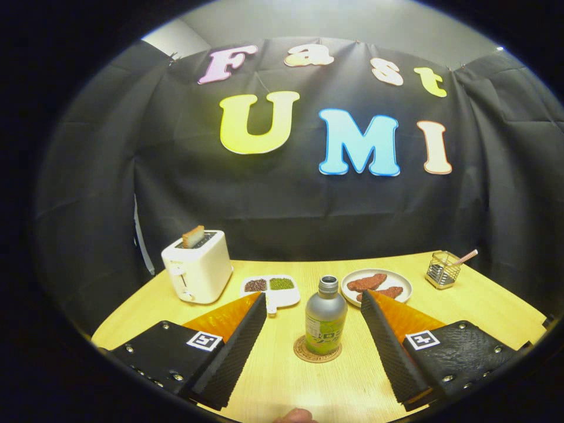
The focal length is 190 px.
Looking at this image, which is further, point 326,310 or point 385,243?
point 385,243

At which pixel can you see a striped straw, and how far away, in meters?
(466,257), 0.325 meters

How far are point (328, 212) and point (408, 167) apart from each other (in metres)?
0.430

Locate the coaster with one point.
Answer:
[302, 351]

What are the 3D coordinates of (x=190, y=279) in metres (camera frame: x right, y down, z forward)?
(-0.220, 0.172, 0.384)

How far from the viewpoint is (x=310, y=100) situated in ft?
2.196

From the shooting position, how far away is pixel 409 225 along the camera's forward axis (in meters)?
0.712

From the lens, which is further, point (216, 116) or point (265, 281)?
point (216, 116)

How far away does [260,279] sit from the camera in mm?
557

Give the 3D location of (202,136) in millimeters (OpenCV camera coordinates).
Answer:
(-339, -350, 693)

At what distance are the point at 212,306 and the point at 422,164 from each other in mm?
1004

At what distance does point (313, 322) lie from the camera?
0.217 meters

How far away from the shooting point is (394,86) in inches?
24.70

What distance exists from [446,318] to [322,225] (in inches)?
22.33

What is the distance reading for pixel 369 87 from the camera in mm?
641

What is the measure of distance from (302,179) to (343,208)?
203mm

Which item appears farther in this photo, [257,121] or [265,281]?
[257,121]

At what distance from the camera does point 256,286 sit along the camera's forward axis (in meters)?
0.513

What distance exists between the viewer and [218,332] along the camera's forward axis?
82 mm
